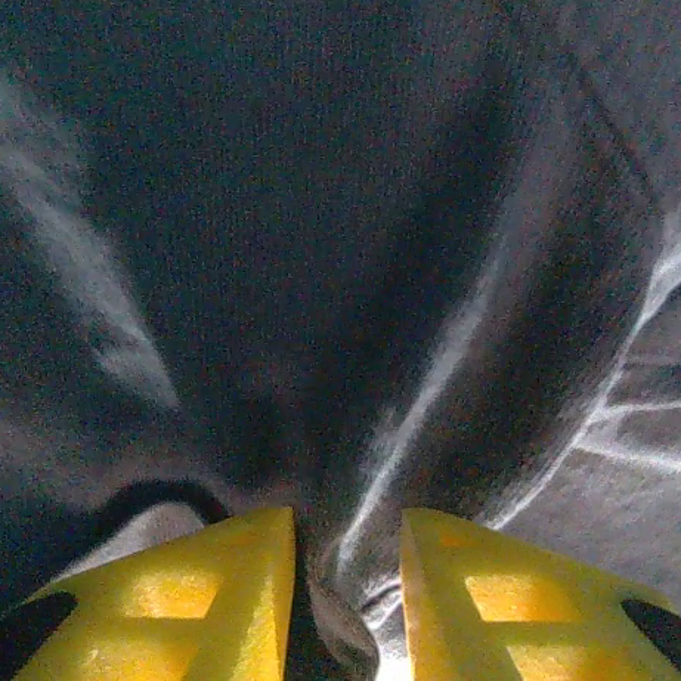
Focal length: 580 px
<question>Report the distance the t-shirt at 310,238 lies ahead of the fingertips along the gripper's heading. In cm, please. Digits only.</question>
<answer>2.2</answer>
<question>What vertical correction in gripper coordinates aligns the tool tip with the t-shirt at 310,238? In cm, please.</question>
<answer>4.3 up</answer>
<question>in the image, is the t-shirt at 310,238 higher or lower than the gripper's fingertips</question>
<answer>higher</answer>
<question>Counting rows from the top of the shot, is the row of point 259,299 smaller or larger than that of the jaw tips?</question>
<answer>smaller</answer>
